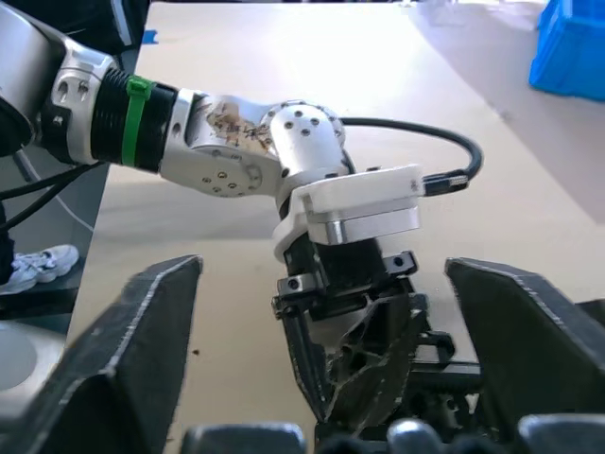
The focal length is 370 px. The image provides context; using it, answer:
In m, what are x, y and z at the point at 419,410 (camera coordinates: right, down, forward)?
(0.048, 0.075, 0.152)

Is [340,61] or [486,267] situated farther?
[340,61]

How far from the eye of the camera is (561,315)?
0.07m

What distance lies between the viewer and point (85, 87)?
0.21 metres

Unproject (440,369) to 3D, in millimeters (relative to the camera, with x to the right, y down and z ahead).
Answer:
(58, 60, 155)

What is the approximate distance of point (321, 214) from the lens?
0.16 metres

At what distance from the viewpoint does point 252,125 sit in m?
0.24

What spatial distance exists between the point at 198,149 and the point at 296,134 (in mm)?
62

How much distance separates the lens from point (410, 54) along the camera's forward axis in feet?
1.63

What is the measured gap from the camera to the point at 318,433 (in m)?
0.14

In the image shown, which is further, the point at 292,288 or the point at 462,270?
the point at 292,288

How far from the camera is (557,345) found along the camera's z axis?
0.07m

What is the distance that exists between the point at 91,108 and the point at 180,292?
177 millimetres

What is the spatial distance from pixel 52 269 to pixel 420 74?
1045 mm

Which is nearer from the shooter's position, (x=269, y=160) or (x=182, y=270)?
(x=182, y=270)

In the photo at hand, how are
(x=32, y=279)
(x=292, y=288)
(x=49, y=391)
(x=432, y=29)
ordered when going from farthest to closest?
1. (x=32, y=279)
2. (x=432, y=29)
3. (x=292, y=288)
4. (x=49, y=391)

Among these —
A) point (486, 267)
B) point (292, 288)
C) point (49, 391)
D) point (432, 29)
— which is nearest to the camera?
point (49, 391)

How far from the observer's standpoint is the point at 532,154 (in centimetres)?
35.8

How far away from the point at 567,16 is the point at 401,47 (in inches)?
7.44

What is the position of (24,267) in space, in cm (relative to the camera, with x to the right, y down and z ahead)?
(-73.5, 10.9, 98.5)

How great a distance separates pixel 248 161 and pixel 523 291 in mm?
187

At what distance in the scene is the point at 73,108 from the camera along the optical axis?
0.21 m

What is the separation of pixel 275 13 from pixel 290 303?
51.9cm
